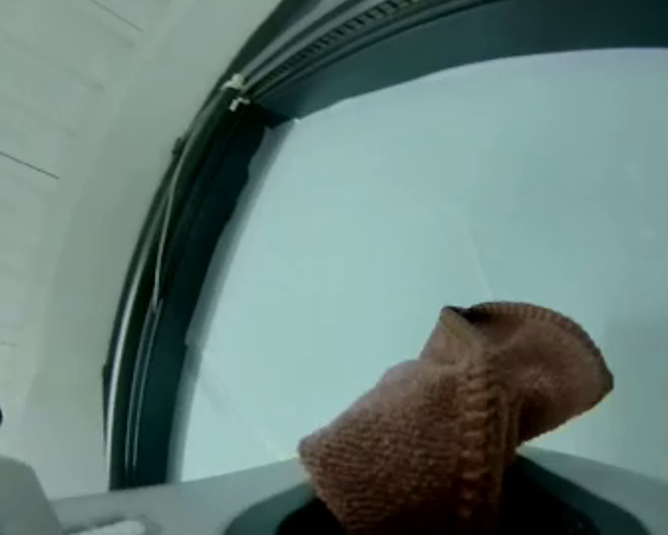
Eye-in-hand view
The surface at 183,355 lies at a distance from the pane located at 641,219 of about 63.7 cm.
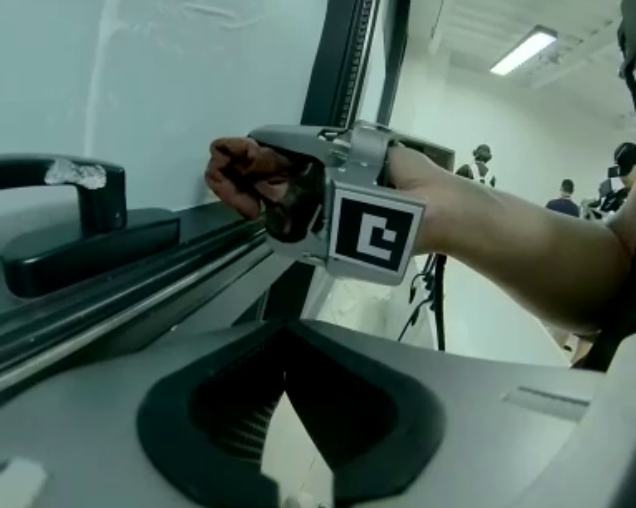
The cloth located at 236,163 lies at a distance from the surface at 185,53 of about 10.8 cm.
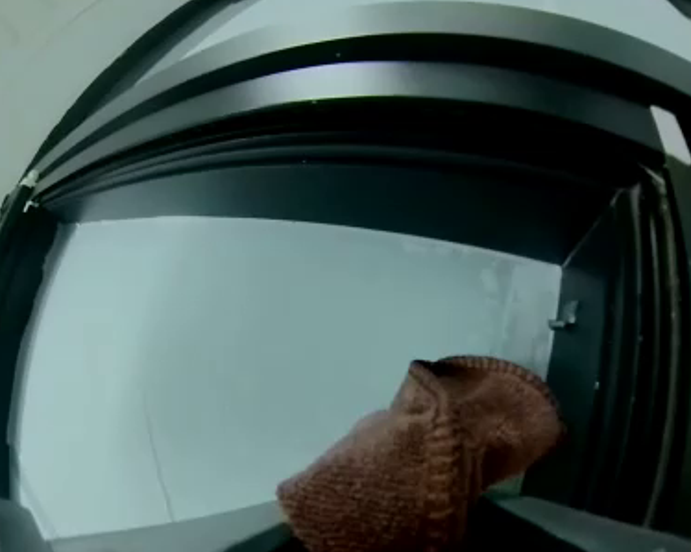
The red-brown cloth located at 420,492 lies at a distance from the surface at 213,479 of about 16.4 cm.
